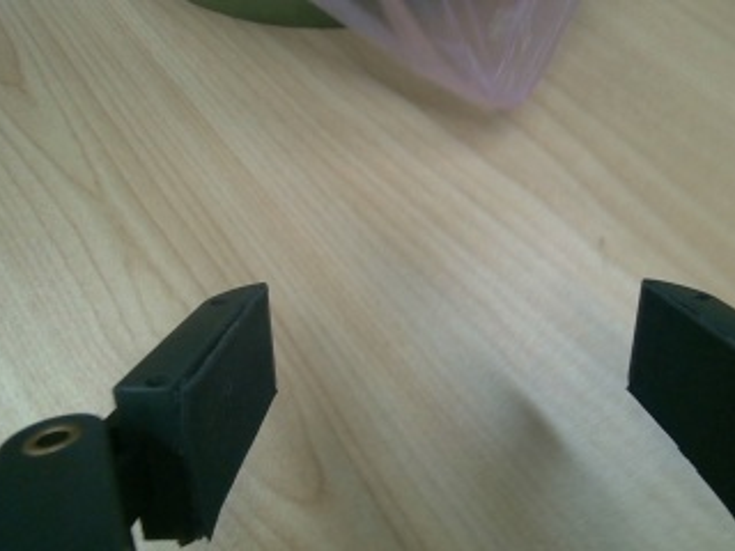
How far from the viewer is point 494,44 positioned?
0.177 meters

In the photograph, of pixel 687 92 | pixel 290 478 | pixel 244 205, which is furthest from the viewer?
pixel 687 92

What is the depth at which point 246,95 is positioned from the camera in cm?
16.5

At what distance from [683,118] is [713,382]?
5.05 inches

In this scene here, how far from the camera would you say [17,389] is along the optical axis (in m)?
0.123

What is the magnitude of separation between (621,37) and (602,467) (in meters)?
0.156

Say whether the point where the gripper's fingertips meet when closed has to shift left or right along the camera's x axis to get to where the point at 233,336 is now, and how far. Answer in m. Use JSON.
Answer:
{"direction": "left", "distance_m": 0.040}

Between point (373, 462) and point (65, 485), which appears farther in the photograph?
point (373, 462)

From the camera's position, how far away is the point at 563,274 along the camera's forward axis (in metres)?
0.136

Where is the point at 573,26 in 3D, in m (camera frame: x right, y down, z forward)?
(0.078, -0.095, 0.182)

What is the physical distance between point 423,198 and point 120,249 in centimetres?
8.4

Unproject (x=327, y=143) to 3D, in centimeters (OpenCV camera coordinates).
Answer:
(-1.2, -4.1, 15.6)

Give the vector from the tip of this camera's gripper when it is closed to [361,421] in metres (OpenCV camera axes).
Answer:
(-0.020, 0.028, 0.008)

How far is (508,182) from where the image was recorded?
0.491ft

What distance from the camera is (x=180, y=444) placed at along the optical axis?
0.065 m

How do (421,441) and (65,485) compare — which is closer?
(65,485)

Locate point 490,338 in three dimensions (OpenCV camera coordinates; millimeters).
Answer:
(32, 16, 128)

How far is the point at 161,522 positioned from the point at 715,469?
8.0 centimetres

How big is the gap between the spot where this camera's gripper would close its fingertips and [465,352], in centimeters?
2.1

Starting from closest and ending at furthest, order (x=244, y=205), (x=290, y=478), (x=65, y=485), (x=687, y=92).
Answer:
(x=65, y=485)
(x=290, y=478)
(x=244, y=205)
(x=687, y=92)

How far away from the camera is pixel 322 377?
0.405 feet

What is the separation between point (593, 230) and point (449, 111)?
0.060 metres

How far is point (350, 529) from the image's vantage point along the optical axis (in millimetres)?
109

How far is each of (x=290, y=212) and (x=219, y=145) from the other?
3.3 cm

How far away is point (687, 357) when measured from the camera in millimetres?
77

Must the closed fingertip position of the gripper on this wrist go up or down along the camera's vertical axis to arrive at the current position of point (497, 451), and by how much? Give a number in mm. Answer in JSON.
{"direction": "down", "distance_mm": 35}

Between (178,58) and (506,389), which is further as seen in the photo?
(178,58)
